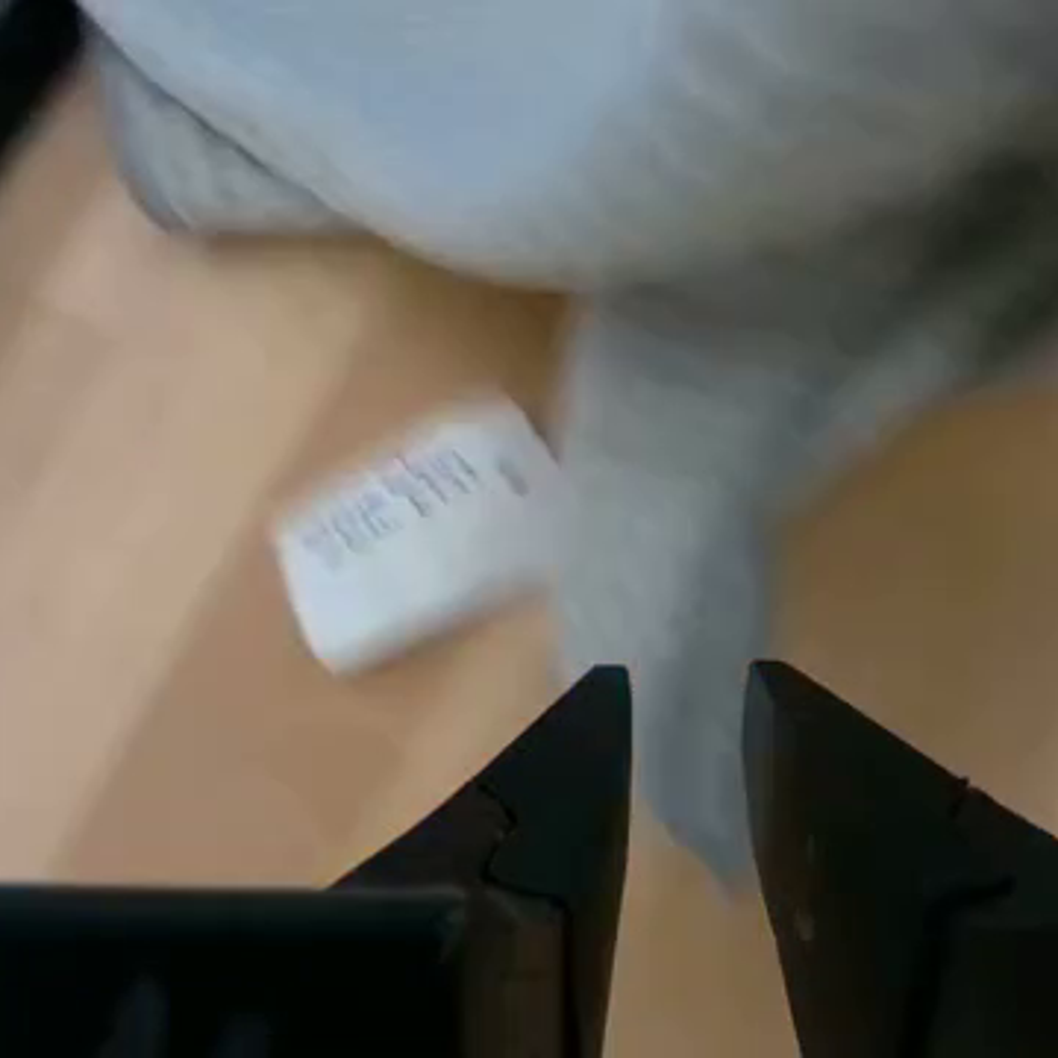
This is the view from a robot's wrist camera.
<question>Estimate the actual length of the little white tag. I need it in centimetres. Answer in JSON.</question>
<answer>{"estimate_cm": 5.2}</answer>
